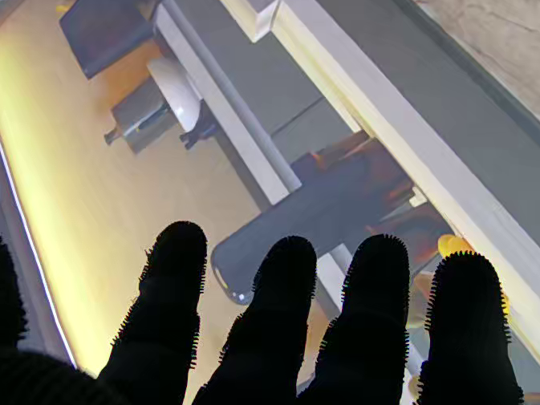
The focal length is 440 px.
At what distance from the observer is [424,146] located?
1.698 feet

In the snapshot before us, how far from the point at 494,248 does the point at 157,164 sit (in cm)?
42.8

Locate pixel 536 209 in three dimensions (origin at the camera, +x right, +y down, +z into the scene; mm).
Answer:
(268, 7, 474)

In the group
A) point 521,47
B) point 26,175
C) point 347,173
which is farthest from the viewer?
point 26,175

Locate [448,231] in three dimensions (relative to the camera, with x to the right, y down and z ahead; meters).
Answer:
(0.187, 0.030, 0.489)

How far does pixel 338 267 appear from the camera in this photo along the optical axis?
0.511m

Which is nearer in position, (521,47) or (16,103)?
(521,47)

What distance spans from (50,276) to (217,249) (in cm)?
28.1

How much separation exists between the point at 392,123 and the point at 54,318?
0.538 m

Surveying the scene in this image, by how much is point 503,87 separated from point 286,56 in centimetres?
25.9

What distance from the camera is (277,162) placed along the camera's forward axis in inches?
22.18

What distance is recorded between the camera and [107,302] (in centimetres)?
59.4

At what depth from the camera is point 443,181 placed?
0.503 m

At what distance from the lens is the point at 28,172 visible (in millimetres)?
704

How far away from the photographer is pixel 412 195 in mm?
508

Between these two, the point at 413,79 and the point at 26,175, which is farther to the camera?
the point at 26,175

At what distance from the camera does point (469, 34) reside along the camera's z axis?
477mm

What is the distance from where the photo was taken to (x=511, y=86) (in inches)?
19.05

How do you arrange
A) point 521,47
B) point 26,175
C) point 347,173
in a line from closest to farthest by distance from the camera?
point 521,47 → point 347,173 → point 26,175

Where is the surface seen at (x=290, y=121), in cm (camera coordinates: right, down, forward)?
(2.4, -10.5, 57.2)

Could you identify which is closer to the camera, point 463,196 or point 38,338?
point 463,196

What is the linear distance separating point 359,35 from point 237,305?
0.374 m

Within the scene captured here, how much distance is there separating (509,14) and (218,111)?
1.169 feet
